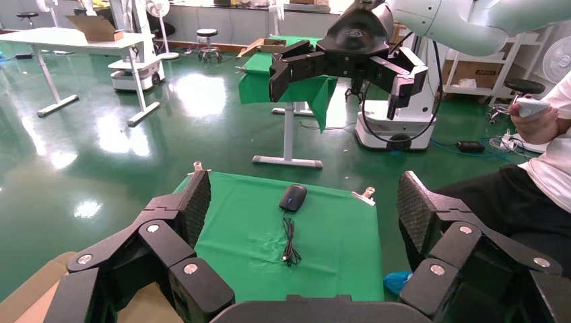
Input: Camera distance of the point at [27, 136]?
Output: About 2592 mm.
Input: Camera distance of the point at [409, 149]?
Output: About 2530 mm.
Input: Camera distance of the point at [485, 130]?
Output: About 2900 mm.
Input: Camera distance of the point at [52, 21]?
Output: About 4763 mm.
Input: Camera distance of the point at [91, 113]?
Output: About 3015 mm.
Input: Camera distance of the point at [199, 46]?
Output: About 5331 mm.
